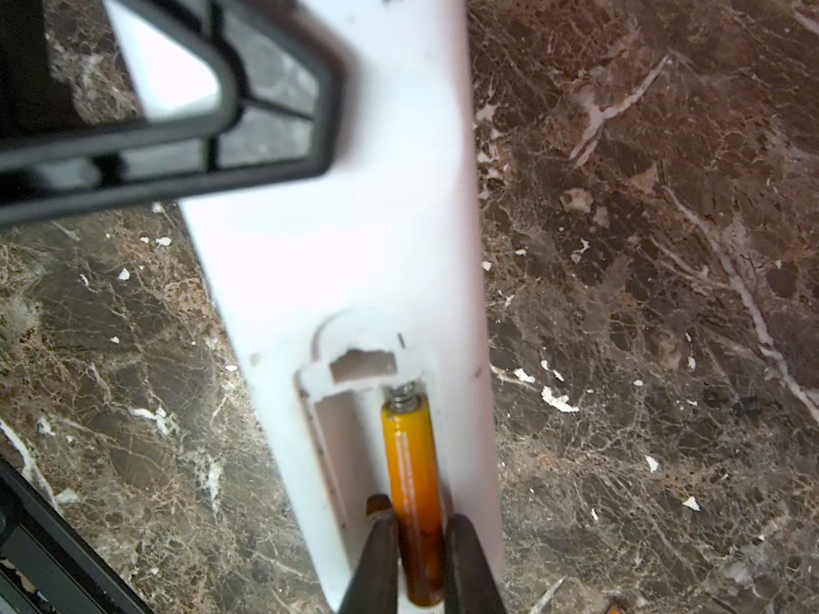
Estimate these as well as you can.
- Suppose a camera move to centre the marble is too small. Which side of centre will the marble still be on, left or right? Return JSON.
- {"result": "right"}
- If you cropped inward from the left edge of this photo, which would be cut off first, the orange battery at (404,415) or the marble? Return JSON.
- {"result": "the orange battery"}
- Reading the photo as a north-up map, which of the marble or the orange battery at (404,415) would you reach first when walking in from its northern edge? Return JSON.
- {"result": "the marble"}
- If you swept your eyes down from the top edge of the picture, which of the marble or the orange battery at (404,415) would you come to first? Return JSON.
- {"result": "the marble"}
